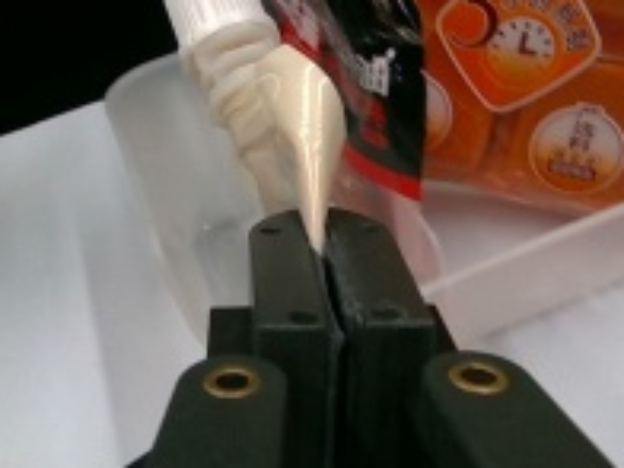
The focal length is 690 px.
(1) From where the camera sits, does the small black-and-red packet lie nearer than point (590,345)?
Solution: Yes
(2) At which pixel can you see the big orange bag, and how far away, in m?
Solution: (568,14), 0.261 meters
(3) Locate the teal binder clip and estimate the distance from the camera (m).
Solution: Not in the image
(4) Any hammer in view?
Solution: No
